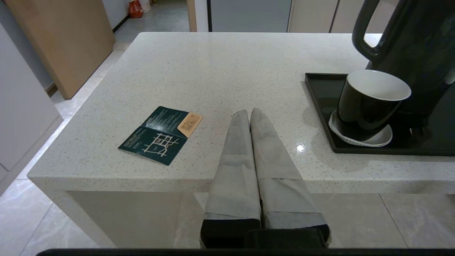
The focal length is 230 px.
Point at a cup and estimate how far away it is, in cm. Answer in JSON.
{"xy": [365, 105], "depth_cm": 33.9}
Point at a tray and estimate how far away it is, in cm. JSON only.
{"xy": [428, 140], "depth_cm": 39.6}
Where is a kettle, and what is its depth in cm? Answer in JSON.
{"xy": [413, 53], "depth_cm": 37.9}
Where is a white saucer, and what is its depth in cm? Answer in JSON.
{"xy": [381, 139], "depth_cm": 38.3}
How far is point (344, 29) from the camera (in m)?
1.844
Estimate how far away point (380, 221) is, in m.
1.122
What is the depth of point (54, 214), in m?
1.173
